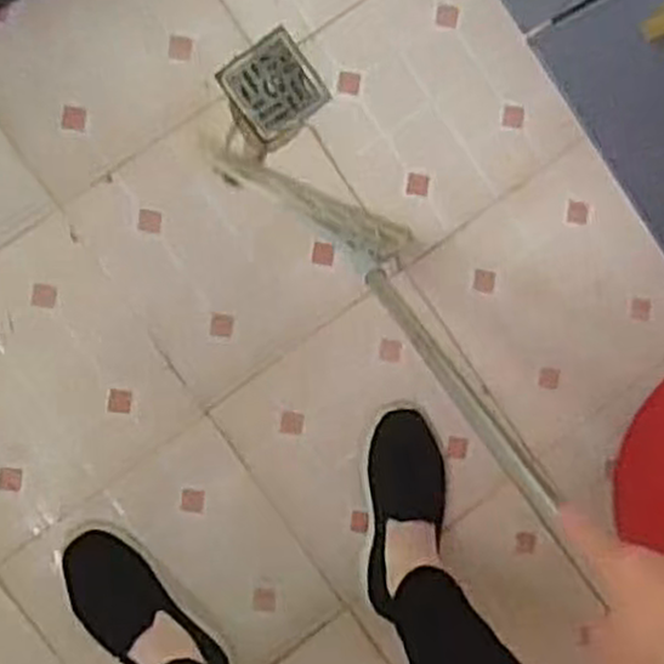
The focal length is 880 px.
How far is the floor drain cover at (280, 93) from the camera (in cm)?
106.3
